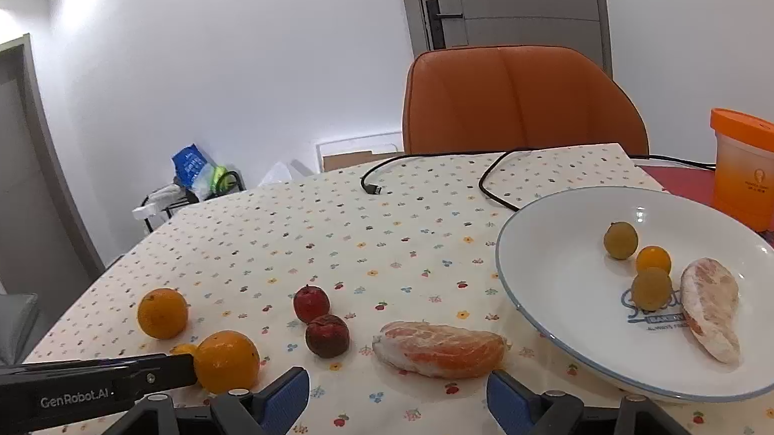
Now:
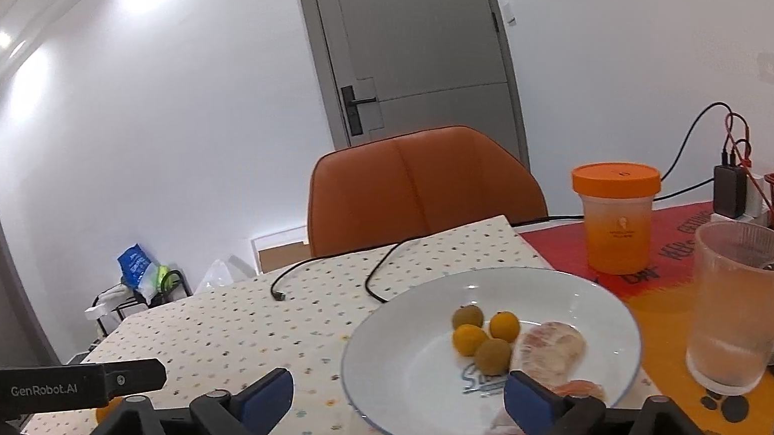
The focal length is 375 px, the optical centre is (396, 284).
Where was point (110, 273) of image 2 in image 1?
[163, 172]
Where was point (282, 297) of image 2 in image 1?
[377, 190]
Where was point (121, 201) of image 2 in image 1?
[180, 101]
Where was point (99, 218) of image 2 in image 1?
[155, 117]
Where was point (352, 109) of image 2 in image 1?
[436, 23]
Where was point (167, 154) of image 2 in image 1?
[233, 55]
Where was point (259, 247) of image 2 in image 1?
[324, 152]
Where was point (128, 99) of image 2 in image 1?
[192, 1]
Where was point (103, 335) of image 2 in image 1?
[151, 231]
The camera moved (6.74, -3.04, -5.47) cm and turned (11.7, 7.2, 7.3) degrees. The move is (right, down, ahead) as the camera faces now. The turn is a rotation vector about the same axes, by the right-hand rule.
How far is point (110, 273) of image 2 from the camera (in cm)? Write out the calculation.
In image 1: (163, 172)
Lens distortion: too large to triangulate
Estimated depth: about 178.6 cm
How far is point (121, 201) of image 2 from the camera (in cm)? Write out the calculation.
In image 1: (180, 101)
Lens distortion: too large to triangulate
Estimated depth: about 163.0 cm
